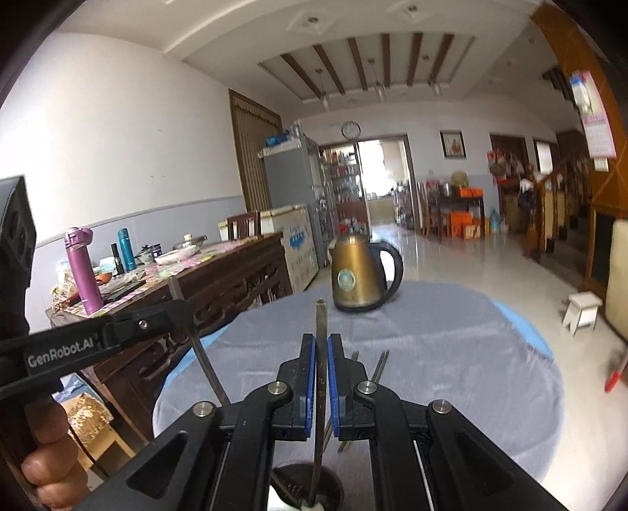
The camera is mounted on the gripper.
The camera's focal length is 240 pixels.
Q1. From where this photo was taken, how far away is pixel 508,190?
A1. 3.43 meters

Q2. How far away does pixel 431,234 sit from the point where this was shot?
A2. 4.06 meters

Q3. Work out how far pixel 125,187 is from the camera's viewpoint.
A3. 1.14 meters

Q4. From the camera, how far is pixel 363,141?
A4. 4.05 meters

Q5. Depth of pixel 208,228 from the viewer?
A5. 2.00 meters

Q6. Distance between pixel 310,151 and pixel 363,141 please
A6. 1.71 meters

